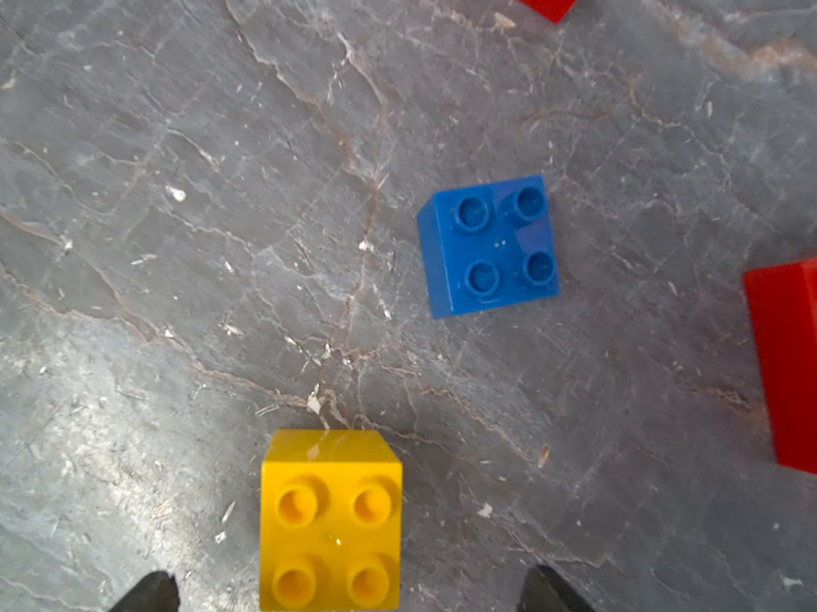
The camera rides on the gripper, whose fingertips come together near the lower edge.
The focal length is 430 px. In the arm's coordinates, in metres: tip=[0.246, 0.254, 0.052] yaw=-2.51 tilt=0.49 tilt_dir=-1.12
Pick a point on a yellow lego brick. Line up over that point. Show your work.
Yellow lego brick: pixel (329, 501)
Going straight down, the gripper lands at: (351, 605)
Error right in the image ≈ -0.005 m
Error up in the image ≈ 0.021 m
Image right, in the arm's axes = (cos(yaw), sin(yaw)) = (cos(-2.51), sin(-2.51)) = (-0.807, -0.590)
Image up, in the arm's axes = (-sin(yaw), cos(yaw)) = (0.590, -0.807)
Move = error right × image right + error up × image up = -0.005 × (-0.807, -0.590) + 0.021 × (0.590, -0.807) = (0.016, -0.014) m
New position = tip + move = (0.246, 0.254) + (0.016, -0.014) = (0.262, 0.240) m
Length of the move = √(0.016² + (-0.014)²) = 0.021 m
Lined up already (within 0.02 m)? 0.021 ≥ 0.02, so no
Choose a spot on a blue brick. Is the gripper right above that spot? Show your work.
Blue brick: pixel (484, 227)
Going straight down, the gripper lands at: (351, 605)
Error right in the image ≈ 0.038 m
Error up in the image ≈ 0.085 m
Image right, in the arm's axes = (cos(yaw), sin(yaw)) = (cos(-2.51), sin(-2.51)) = (-0.807, -0.590)
Image up, in the arm's axes = (-sin(yaw), cos(yaw)) = (0.590, -0.807)
Move = error right × image right + error up × image up = 0.038 × (-0.807, -0.590) + 0.085 × (0.590, -0.807) = (0.019, -0.091) m
New position = tip + move = (0.246, 0.254) + (0.019, -0.091) = (0.265, 0.163) m
Length of the move = √(0.019² + (-0.091)²) = 0.093 m
Lined up (within 0.02 m)? 0.093 ≥ 0.02, so no
